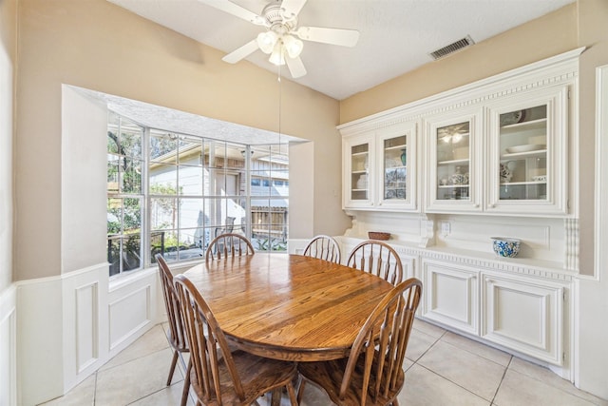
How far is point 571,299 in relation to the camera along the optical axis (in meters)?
1.84

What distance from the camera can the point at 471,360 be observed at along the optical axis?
2.11 metres

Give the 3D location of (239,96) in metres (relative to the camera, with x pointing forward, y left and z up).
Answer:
(2.66, 0.69, 1.15)

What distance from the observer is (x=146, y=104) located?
208 cm

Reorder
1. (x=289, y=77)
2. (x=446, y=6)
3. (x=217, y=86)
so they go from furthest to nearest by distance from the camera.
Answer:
1. (x=289, y=77)
2. (x=217, y=86)
3. (x=446, y=6)

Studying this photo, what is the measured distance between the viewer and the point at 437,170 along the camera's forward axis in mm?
2654

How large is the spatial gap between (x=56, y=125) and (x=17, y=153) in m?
0.28

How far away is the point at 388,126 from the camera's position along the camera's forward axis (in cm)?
307

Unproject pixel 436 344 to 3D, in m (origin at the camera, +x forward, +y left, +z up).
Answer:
(2.34, -1.26, -1.35)

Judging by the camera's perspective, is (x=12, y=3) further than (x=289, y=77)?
No

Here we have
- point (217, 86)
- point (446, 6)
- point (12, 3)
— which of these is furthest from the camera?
point (217, 86)

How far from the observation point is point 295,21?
1.58 meters

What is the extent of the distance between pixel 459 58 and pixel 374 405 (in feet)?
10.1

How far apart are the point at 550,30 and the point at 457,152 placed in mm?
1122

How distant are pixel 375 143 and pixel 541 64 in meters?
1.60

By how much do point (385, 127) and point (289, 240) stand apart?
193 cm

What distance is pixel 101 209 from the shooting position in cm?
203

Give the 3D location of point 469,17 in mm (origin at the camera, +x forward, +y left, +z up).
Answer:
(2055, -1383, 1546)

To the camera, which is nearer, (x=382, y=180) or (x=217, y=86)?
(x=217, y=86)

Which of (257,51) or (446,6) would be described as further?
(257,51)

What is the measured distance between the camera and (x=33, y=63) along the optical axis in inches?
63.7

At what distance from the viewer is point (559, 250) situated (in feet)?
6.98

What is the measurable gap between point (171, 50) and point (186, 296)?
2.20 m
